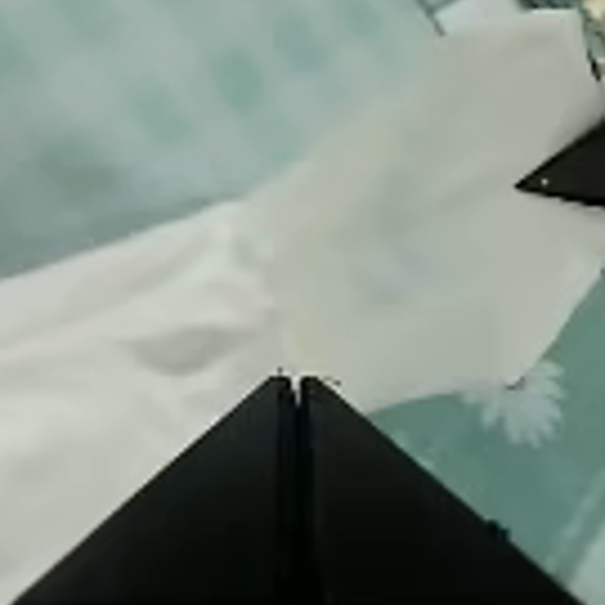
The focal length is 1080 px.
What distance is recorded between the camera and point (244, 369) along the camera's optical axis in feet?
2.053

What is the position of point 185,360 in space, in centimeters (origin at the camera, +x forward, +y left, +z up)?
(60.3, 6.5, -3.2)

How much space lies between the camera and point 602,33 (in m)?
1.125

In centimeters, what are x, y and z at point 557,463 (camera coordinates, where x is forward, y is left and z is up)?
(78.8, -18.6, -11.7)

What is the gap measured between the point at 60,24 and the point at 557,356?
17.68 inches

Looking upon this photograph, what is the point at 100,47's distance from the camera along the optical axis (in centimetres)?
63.2

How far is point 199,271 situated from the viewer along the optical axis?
62.3 centimetres

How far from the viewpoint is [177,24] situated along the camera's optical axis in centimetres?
67.8

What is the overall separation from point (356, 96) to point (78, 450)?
348mm

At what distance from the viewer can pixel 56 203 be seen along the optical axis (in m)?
0.576

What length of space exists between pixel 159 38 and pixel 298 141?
0.379ft

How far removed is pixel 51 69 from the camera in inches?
23.80

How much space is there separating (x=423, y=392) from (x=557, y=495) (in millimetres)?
152

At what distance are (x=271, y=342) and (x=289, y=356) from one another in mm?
14

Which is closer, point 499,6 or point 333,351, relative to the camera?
point 333,351

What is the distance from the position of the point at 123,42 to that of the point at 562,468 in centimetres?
43.2

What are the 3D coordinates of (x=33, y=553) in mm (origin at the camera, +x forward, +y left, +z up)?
(514, 127, -118)

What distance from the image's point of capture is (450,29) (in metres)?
0.876

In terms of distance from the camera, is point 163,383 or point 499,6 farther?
point 499,6

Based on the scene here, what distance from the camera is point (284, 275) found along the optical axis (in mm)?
661
